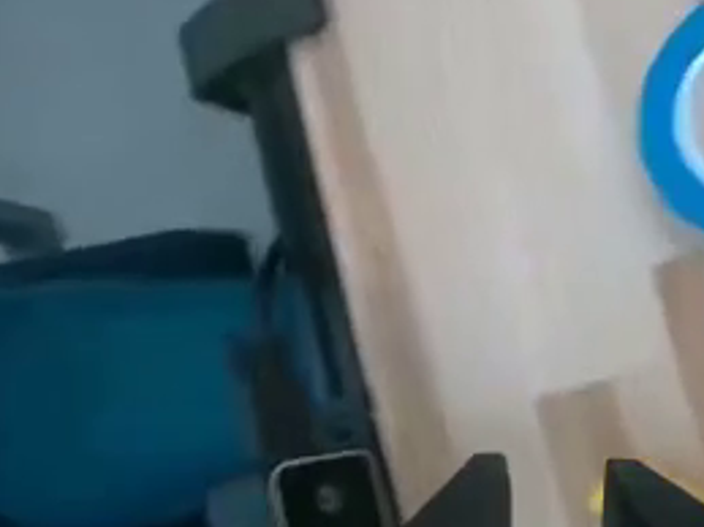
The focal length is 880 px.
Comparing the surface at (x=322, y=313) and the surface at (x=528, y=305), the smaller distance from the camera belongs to the surface at (x=528, y=305).
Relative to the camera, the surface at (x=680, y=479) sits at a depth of 22.3 cm.
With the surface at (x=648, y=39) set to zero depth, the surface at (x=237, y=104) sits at 9.5 cm.
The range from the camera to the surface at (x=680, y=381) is 22.4 cm.
